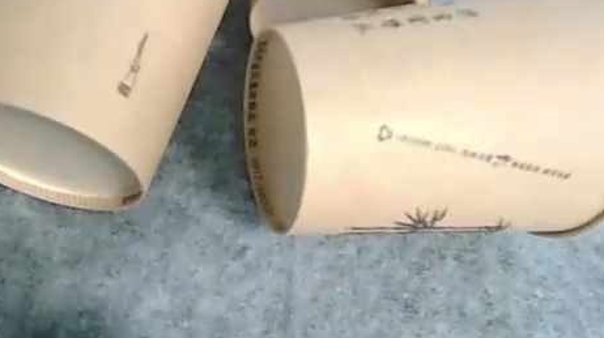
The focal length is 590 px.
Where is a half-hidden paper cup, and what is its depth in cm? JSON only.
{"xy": [483, 114], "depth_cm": 13.6}
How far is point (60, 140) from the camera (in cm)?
14.9
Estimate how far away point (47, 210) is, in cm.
17.0
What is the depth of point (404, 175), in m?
0.138
